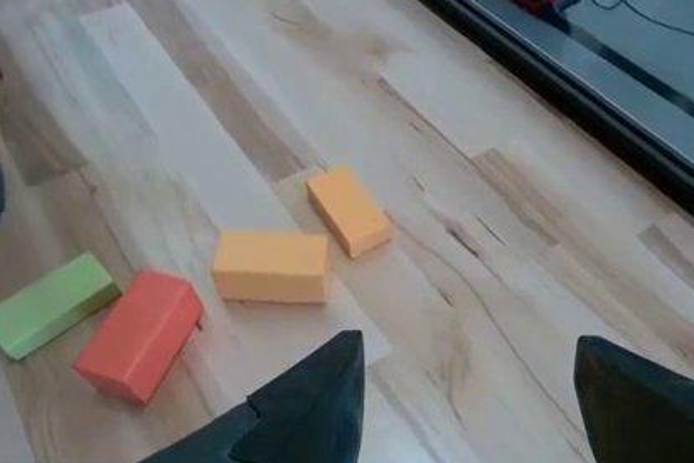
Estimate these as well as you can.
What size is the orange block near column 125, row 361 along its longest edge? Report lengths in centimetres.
approximately 6.4 cm
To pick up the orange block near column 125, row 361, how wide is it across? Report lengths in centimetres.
approximately 3.9 cm
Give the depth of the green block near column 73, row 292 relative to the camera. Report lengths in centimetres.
approximately 29.7 cm
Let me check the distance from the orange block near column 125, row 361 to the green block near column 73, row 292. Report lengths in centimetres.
approximately 6.9 cm
